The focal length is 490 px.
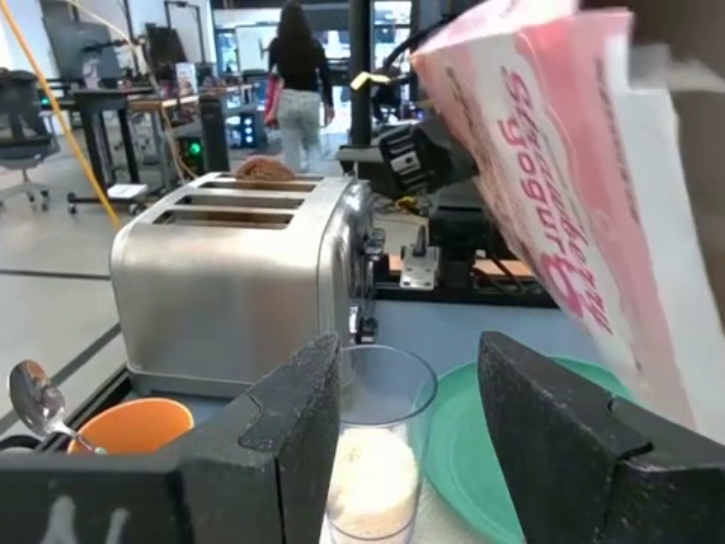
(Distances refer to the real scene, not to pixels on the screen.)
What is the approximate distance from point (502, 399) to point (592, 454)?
0.096 ft

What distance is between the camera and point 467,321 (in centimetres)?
70.0

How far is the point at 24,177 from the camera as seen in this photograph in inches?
182.95

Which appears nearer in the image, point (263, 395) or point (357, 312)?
point (263, 395)

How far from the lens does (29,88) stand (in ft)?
13.46

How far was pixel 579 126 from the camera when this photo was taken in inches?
6.14

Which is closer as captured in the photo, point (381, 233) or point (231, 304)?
point (231, 304)

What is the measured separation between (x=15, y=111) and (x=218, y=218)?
15.156 feet

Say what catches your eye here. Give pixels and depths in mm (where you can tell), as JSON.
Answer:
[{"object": "milk glass", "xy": [376, 452]}, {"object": "spoon", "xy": [29, 395], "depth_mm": 308}]

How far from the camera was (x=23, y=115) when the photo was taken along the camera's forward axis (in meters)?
4.07

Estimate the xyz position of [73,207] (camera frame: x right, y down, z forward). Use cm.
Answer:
(-252.3, -56.0, 425.9)

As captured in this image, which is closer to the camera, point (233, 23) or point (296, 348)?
point (296, 348)

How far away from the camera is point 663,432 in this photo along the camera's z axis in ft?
0.20

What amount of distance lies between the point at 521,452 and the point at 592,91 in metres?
0.11

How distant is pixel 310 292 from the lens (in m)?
0.47

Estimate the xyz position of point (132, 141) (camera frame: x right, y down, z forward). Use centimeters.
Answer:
(-203.4, -115.3, 432.2)

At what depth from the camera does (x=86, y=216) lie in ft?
13.31

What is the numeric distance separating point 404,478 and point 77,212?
464.9 cm
